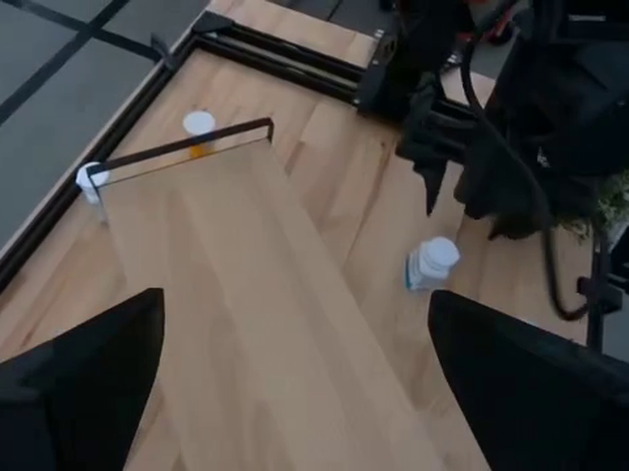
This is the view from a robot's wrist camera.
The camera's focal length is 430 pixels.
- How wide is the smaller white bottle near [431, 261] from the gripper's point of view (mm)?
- 52 mm
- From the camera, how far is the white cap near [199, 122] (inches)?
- About 23.8 in from the camera.
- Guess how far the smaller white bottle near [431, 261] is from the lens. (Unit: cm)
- 53.0 cm.
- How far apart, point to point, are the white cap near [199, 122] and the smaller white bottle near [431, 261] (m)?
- Approximately 0.367 m.
